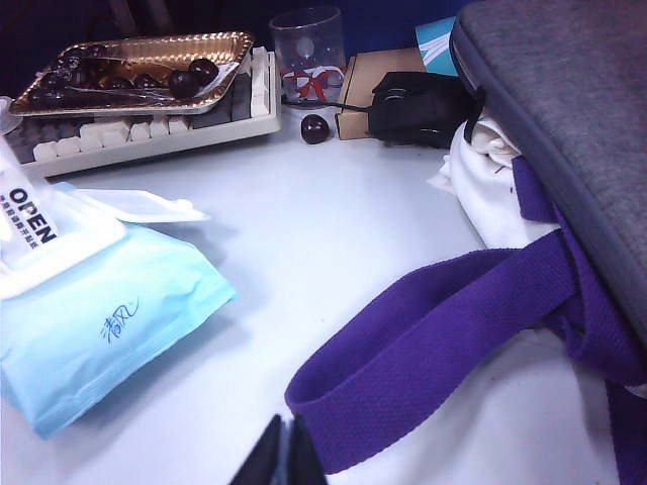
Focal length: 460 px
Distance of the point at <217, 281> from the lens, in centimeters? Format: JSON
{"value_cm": 26.9}

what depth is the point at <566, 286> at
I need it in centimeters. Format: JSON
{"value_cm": 21.3}

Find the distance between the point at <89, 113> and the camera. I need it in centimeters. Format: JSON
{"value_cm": 44.9}

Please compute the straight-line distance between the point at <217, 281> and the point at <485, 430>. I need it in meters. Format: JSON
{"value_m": 0.162}

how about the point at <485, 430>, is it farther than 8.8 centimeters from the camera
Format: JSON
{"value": true}

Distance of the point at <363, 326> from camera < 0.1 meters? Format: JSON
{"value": false}

